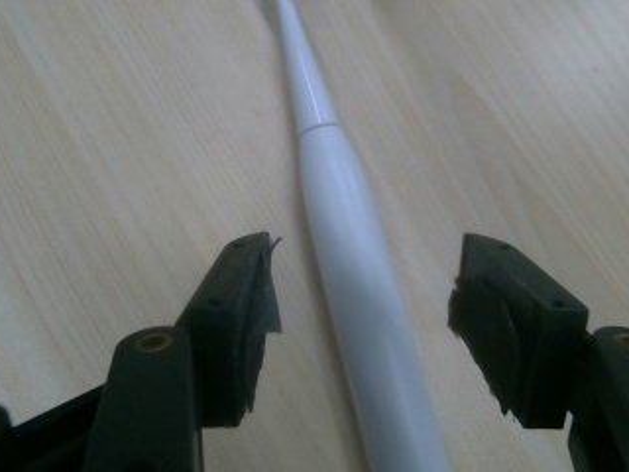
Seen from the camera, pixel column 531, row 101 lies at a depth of 187 mm.
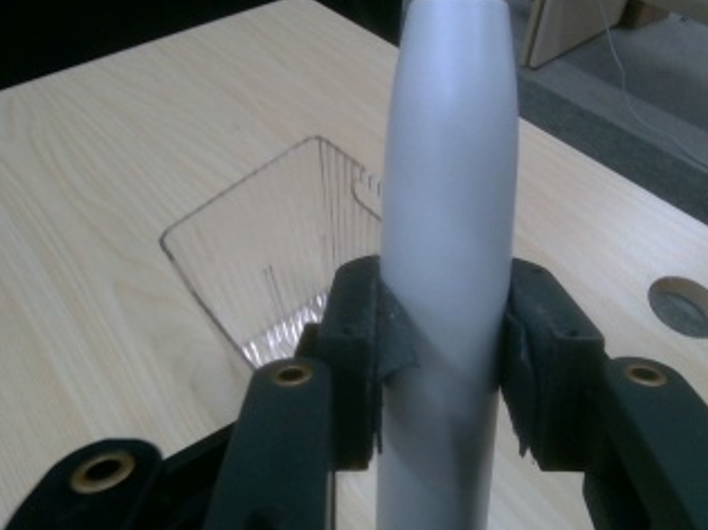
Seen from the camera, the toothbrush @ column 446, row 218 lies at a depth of 82 mm.
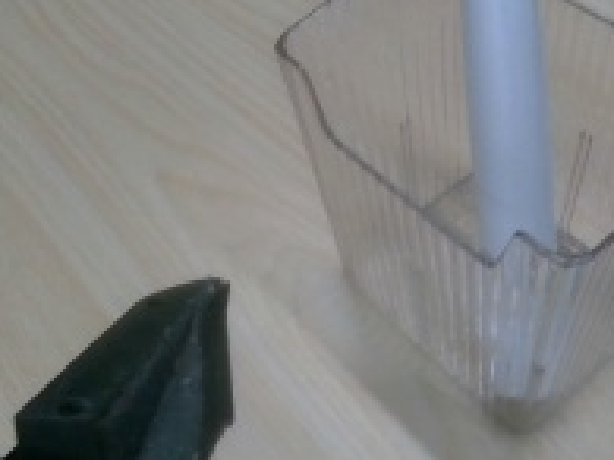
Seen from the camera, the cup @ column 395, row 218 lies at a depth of 193 mm.
